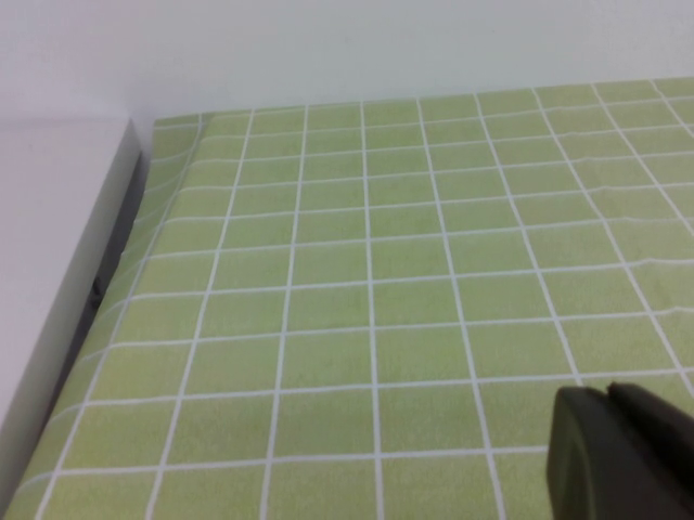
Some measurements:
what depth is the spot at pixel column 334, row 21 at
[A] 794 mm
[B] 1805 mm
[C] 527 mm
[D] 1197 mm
C
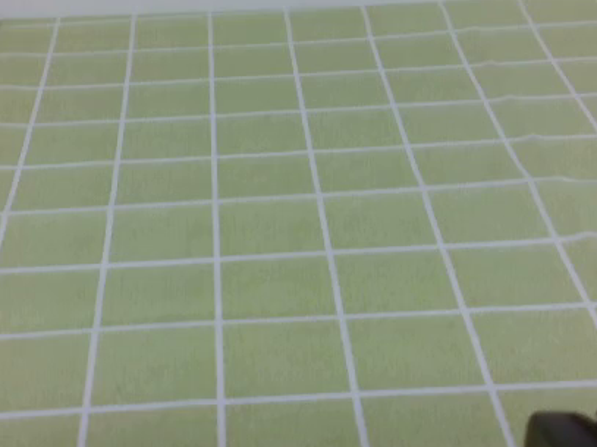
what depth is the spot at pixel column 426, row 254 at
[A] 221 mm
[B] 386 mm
B
